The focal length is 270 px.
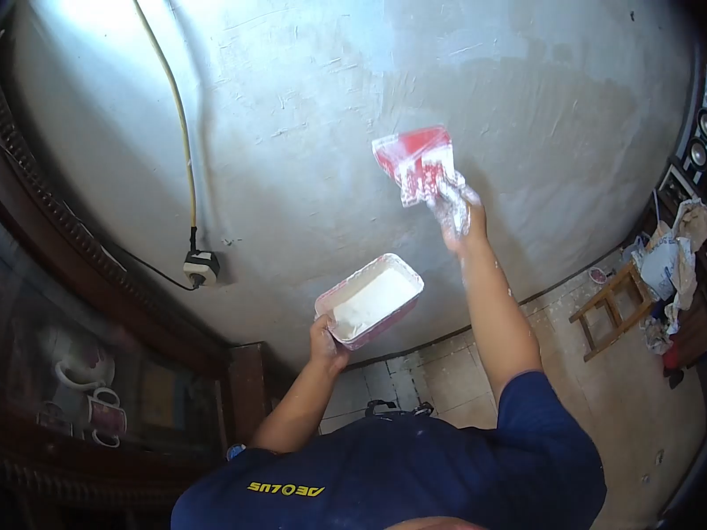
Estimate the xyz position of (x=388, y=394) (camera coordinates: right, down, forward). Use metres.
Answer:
(0.196, 0.713, 1.375)

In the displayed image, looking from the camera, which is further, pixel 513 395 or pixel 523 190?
pixel 523 190

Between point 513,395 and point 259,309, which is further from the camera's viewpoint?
point 259,309

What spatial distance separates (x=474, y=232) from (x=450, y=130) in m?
0.238

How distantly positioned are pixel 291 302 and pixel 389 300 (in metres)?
0.346

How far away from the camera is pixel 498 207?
2.238ft

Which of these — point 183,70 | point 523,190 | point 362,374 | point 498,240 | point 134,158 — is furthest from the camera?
point 362,374

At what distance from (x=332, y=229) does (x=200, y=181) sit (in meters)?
0.298

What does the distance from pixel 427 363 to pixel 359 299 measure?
112.4 cm

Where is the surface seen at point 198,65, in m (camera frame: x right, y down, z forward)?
(-0.220, -0.287, 0.264)

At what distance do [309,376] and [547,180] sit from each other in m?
0.864

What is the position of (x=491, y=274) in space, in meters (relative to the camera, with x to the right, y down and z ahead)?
(0.198, 0.015, 0.356)

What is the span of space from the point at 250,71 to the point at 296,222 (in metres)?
0.319

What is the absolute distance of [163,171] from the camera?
0.366 m

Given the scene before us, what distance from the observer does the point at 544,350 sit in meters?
1.425

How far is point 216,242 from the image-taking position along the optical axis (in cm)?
52.4

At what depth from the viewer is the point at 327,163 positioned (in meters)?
0.461

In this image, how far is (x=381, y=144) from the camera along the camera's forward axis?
1.267ft

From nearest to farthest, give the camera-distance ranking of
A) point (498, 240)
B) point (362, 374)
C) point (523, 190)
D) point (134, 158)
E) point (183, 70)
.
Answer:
point (183, 70) < point (134, 158) < point (523, 190) < point (498, 240) < point (362, 374)

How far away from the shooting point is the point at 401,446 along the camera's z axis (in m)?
0.403

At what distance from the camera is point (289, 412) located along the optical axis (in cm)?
38.9

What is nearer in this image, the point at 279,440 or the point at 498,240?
the point at 279,440

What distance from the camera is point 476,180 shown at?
1.911ft
